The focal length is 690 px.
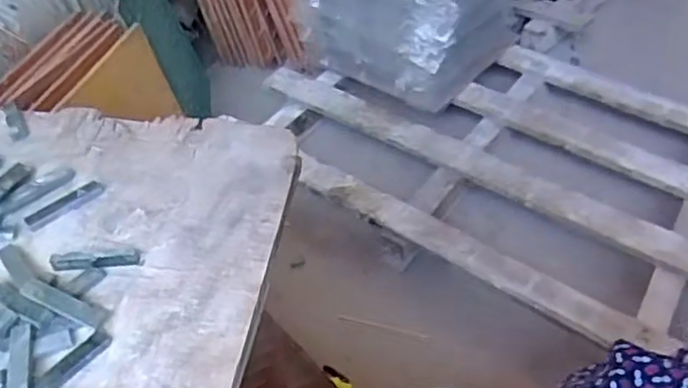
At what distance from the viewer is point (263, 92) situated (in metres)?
1.32

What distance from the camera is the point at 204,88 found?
1.31m

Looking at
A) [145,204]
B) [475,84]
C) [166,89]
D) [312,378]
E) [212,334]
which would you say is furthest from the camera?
[475,84]

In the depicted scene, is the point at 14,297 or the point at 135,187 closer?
the point at 14,297

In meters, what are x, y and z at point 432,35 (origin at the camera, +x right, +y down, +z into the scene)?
(0.157, -0.276, 1.187)

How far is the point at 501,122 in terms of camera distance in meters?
1.25

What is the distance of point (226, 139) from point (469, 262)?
49.8 centimetres

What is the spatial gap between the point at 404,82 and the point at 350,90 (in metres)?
0.11

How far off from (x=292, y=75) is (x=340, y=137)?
20.7 cm

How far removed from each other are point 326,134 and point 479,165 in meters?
0.28

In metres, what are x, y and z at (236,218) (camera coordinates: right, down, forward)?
(-0.082, 0.019, 0.542)

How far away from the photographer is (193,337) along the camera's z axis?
470 mm

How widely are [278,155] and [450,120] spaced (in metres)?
0.74

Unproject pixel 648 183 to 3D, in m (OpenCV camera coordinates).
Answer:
(0.509, -0.018, 1.124)

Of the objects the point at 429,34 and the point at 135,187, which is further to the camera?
the point at 429,34

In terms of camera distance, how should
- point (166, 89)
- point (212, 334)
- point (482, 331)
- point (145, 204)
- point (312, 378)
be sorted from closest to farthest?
point (212, 334) → point (145, 204) → point (312, 378) → point (482, 331) → point (166, 89)

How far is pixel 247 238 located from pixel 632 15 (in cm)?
148.8

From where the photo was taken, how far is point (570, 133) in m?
1.23

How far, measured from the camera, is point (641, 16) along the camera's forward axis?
1.70 meters

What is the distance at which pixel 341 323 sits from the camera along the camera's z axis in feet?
3.35

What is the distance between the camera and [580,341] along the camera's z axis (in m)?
0.90

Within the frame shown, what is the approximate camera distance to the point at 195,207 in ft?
1.81
